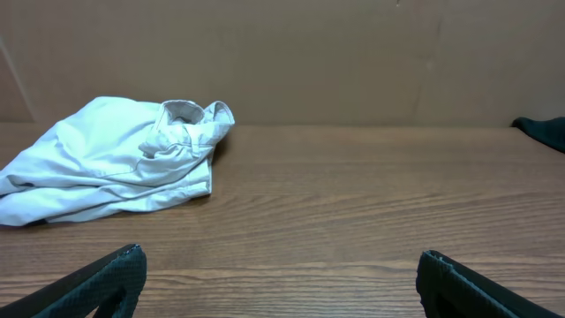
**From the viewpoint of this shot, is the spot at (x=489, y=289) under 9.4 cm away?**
Yes.

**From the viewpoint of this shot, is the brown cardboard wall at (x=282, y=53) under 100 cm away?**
Yes.

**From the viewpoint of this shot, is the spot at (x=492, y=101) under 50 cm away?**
No.

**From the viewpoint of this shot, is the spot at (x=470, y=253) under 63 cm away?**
Yes.

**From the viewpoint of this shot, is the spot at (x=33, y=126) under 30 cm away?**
No.

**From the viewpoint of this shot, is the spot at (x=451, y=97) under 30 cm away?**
No.

